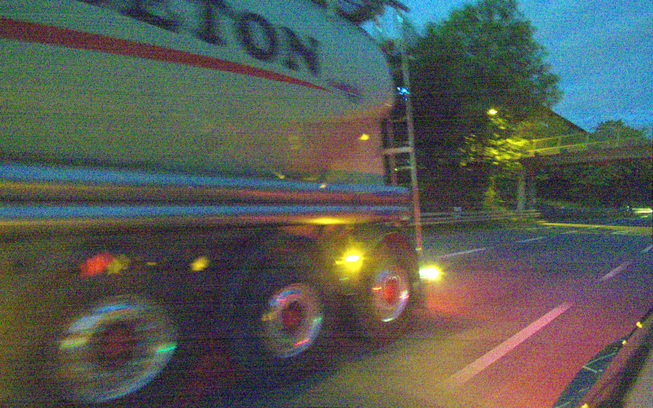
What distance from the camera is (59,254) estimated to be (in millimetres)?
2201

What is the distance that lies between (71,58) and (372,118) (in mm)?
2540

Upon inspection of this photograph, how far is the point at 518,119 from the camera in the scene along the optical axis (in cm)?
2359

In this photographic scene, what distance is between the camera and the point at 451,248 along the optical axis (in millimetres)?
11062

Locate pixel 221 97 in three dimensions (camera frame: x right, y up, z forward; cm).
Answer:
(-72, 71, 244)

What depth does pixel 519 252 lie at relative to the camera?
407 inches

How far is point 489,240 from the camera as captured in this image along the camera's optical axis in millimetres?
13622

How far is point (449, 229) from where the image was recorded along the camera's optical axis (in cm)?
1735

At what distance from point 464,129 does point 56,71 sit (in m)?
18.1

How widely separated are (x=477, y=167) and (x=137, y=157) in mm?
25801

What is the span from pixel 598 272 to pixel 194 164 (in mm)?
8599

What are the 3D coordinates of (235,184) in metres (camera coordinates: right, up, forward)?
(-0.65, 0.11, 2.53)

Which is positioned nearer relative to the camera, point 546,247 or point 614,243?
point 546,247

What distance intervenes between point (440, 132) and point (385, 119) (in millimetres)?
16909

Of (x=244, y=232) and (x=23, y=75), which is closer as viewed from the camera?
(x=23, y=75)

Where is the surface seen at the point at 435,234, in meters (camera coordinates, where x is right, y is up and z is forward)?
(5.36, -1.55, 15.90)

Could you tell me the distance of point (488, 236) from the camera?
1507cm

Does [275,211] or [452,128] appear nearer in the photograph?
[275,211]

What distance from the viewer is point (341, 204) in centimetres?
330

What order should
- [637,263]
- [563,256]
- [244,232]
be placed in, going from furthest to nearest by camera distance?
[563,256]
[637,263]
[244,232]

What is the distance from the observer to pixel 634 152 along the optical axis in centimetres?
2428

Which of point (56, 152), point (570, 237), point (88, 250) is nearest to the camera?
point (56, 152)

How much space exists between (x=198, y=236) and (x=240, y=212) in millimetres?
564
